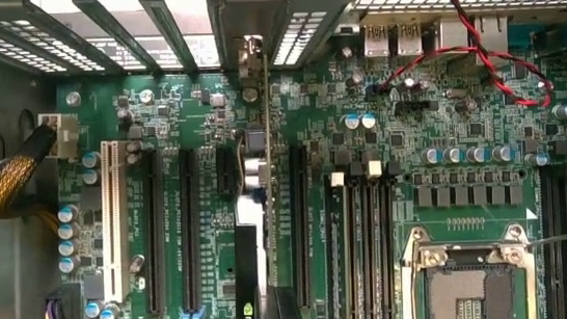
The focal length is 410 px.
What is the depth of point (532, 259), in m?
0.23
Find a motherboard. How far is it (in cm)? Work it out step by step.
Location: (397, 195)
Edge pixels: (59, 176), (542, 207)
Size in pixels = sqrt((542 - 59)**2 + (207 - 176)**2) = 484 px
Actual size ~ 27.6 cm
Distance from the camera = focal length * actual size / size in pixels = 410 * 27.6 / 484 = 23.4 cm
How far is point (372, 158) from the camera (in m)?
0.23
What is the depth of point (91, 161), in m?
0.22
